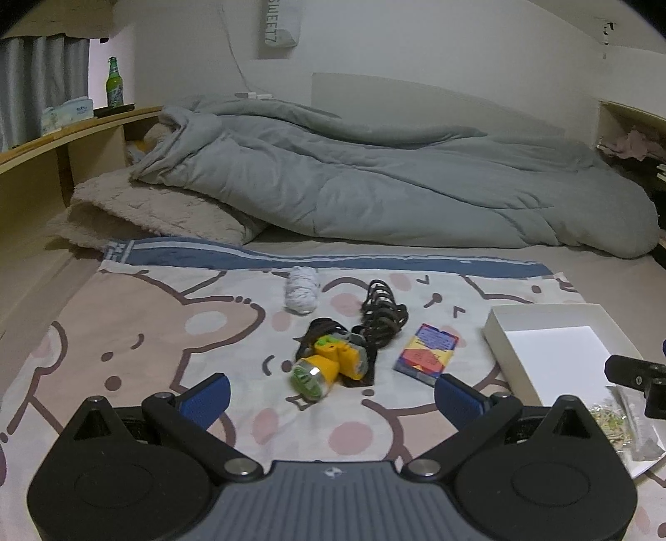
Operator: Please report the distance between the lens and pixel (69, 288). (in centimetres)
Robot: 45.7 cm
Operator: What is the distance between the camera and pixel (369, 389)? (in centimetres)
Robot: 36.4 cm
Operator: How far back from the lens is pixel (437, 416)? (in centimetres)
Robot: 32.9 cm
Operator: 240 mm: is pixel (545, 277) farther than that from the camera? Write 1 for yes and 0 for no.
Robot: 1
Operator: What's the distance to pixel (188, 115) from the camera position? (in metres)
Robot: 0.528 m
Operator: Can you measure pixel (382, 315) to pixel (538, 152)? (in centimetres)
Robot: 101.1 cm
